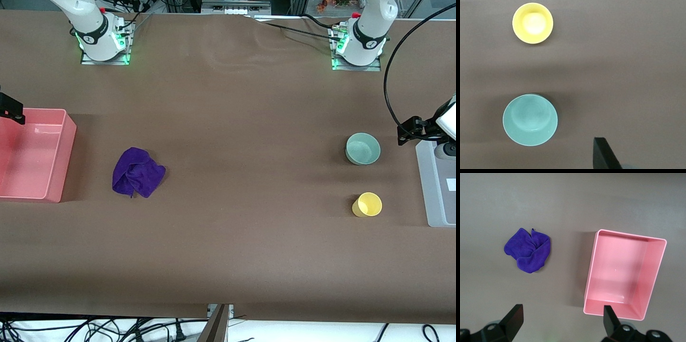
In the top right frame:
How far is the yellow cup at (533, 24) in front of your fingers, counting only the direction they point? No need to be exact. Approximately 35 centimeters
